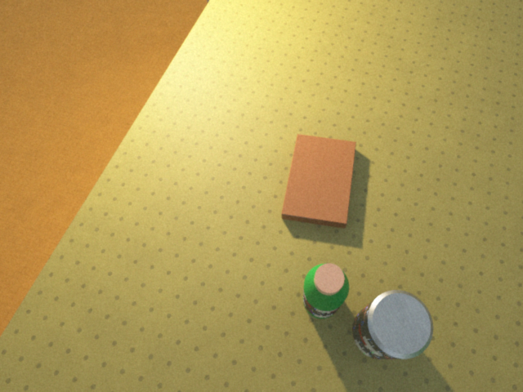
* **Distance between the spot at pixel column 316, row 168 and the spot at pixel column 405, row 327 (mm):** 271 mm
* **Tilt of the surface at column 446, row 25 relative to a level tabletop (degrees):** 0 degrees
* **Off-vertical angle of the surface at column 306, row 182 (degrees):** 90 degrees
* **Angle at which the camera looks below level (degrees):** 64 degrees
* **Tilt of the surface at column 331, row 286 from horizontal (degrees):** 0 degrees
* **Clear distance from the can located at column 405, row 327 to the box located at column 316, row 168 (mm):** 114 mm
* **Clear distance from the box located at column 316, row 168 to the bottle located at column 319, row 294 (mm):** 81 mm
